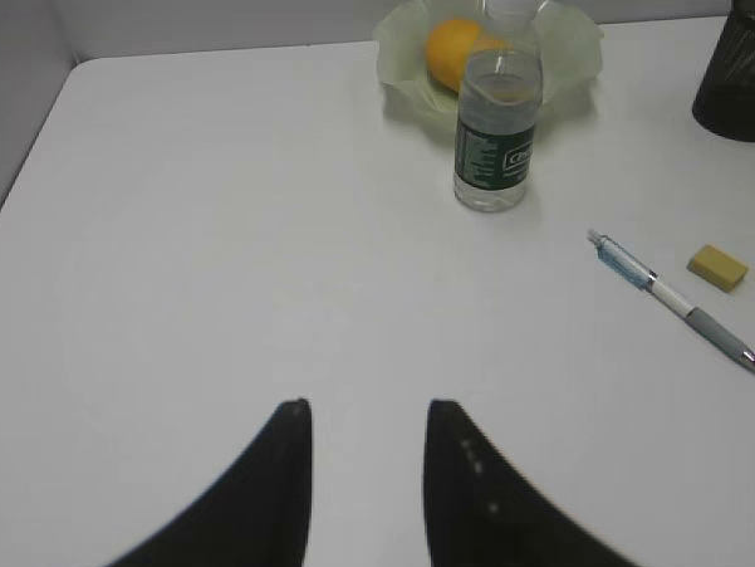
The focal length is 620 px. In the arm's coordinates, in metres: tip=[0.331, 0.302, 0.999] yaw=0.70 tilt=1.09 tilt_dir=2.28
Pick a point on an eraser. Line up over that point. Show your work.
Eraser: pixel (717, 265)
Going straight down, the gripper lands: below the picture
Gap right in the picture: about 0.248 m
Gap up in the picture: about 0.242 m
Picture right, in the arm's axes = (cos(yaw), sin(yaw)) = (cos(0.70), sin(0.70)) = (0.765, 0.644)
Picture up, in the arm's axes = (-sin(yaw), cos(yaw)) = (-0.644, 0.765)
Move = gap right * picture right + gap up * picture up = 0.248 * (0.765, 0.644) + 0.242 * (-0.644, 0.765) = (0.034, 0.345) m
Goal = tip + move = (0.331, 0.302) + (0.034, 0.345) = (0.365, 0.647) m
Length of the move = sqrt(0.034^2 + 0.345^2) = 0.347 m
Lined up to begin with (within 0.02 m)? 0.347 >= 0.02, so no
